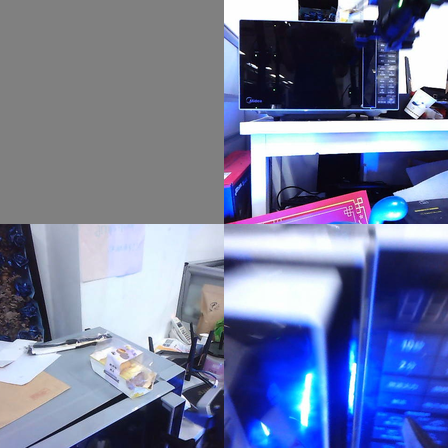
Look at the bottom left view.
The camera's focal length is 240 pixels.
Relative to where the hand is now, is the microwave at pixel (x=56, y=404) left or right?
left
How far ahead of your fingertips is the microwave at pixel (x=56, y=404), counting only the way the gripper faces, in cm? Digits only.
25.6
